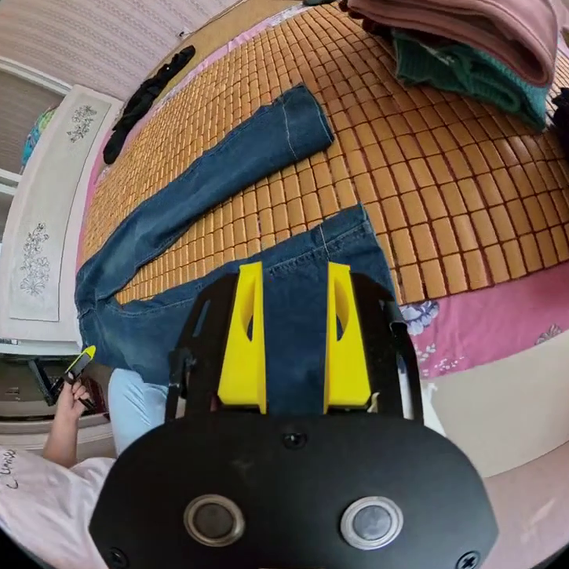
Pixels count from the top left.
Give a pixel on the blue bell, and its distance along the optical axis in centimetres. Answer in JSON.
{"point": null, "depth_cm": null}
Tell me how far into the scene the jeans at 231,179 sits, measured from the camera. Answer in centimetres. Answer in JSON.
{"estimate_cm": 29.7}
Depth check: is point 365,78 in front of point 116,301 from the camera's point of view? Answer in JSON.
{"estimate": true}
